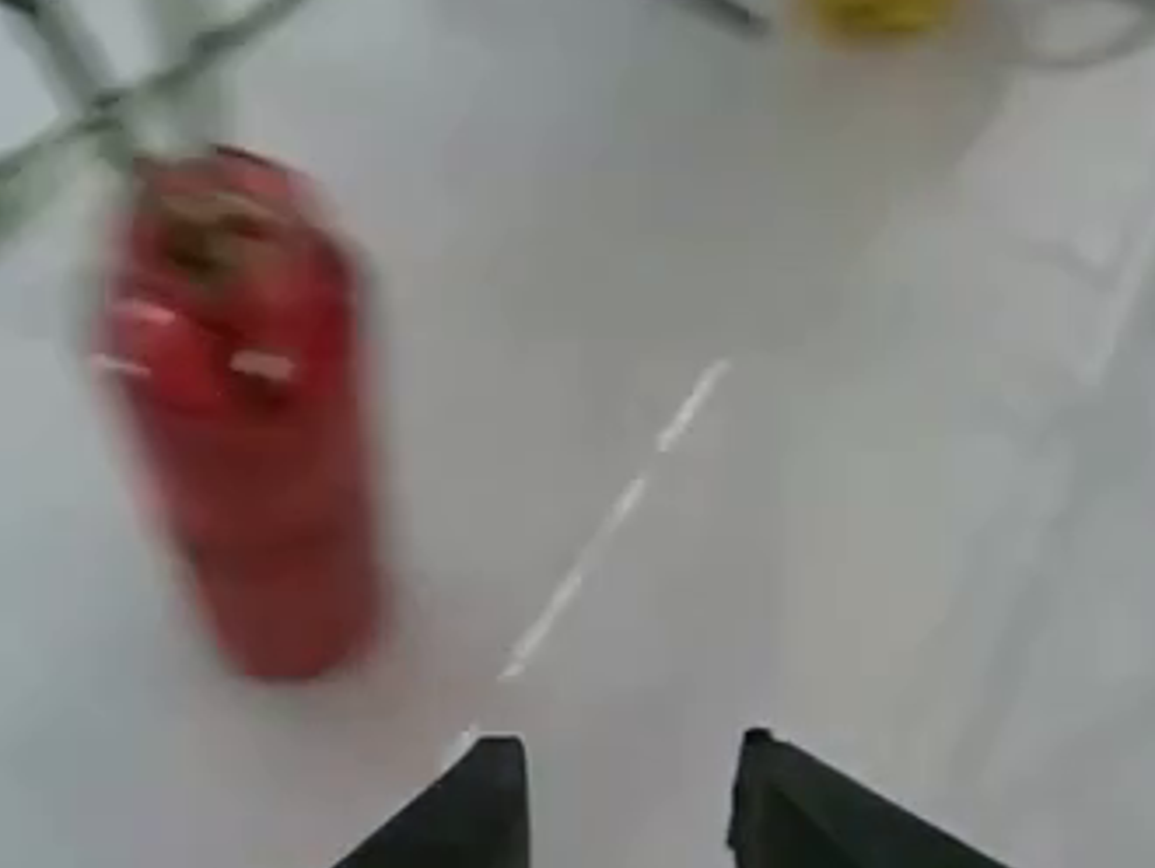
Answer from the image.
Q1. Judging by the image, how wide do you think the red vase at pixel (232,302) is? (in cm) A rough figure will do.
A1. About 4 cm

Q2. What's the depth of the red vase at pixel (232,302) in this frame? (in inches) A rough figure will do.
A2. About 8 in

